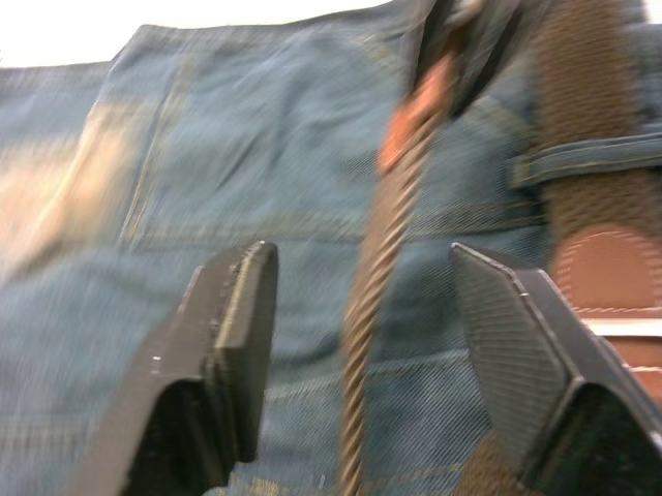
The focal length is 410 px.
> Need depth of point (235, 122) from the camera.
9.0 inches
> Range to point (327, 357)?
5.9 inches
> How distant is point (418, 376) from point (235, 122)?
6.6 inches
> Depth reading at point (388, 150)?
4.1 inches
